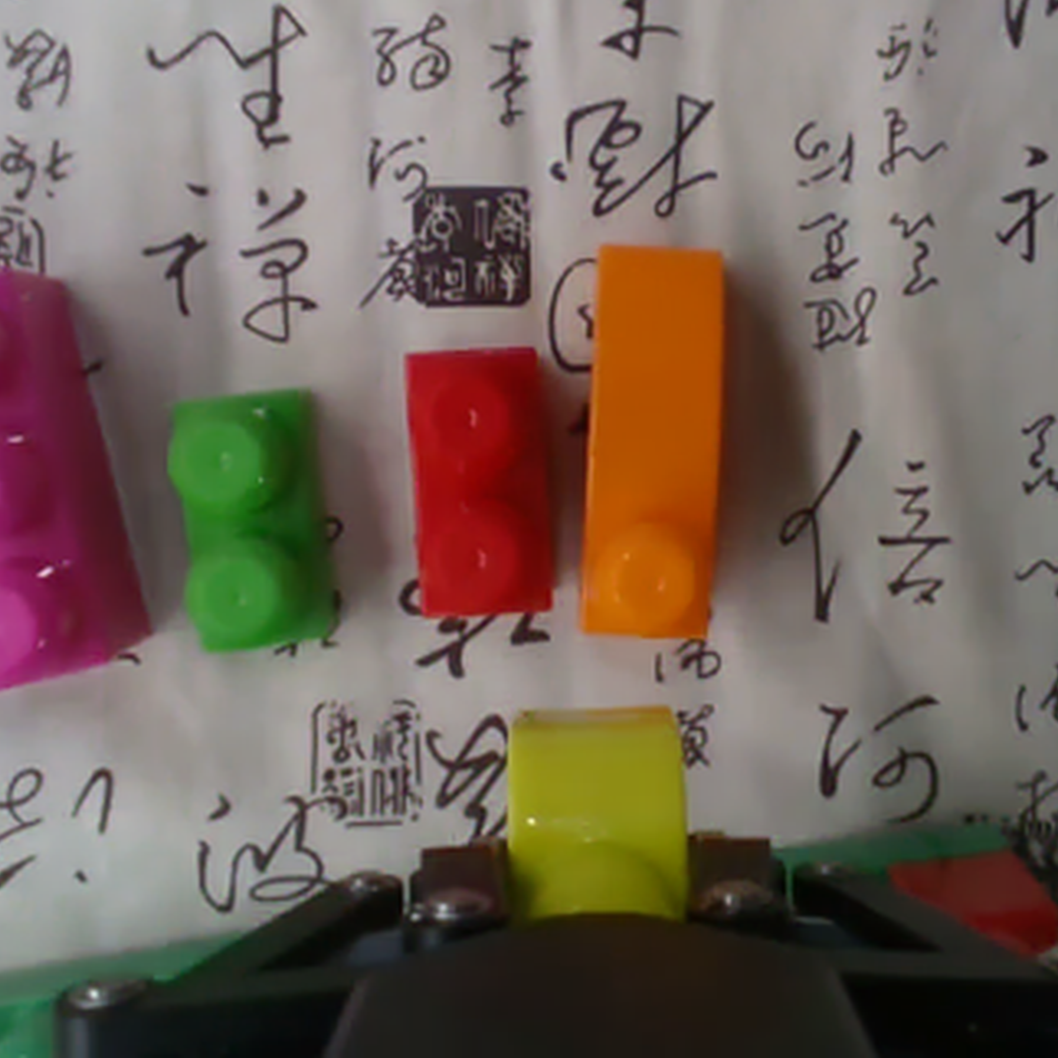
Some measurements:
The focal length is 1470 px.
Measured along its longest side, the orange brick near column 653, row 489 is about 0.09 m.
In reality, the orange brick near column 653, row 489 is 0.03 m wide.
The estimated depth of the orange brick near column 653, row 489 from the camera is 0.34 m.
